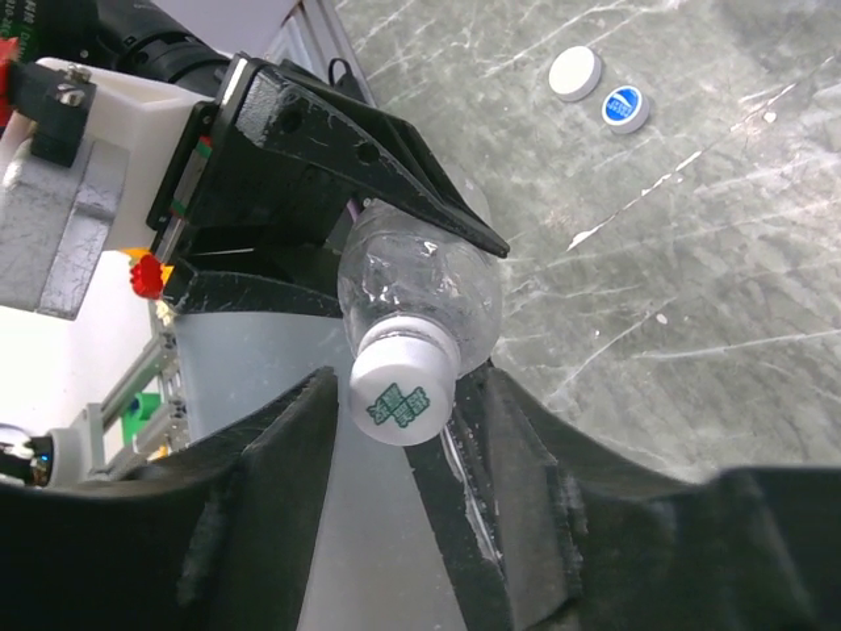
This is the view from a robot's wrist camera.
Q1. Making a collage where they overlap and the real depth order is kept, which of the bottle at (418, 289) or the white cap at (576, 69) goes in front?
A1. the bottle

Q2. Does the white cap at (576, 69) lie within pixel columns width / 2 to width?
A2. yes

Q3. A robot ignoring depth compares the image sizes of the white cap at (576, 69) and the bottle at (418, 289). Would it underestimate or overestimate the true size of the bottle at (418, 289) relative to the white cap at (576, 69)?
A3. overestimate

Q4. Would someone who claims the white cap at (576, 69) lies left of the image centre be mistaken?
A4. yes

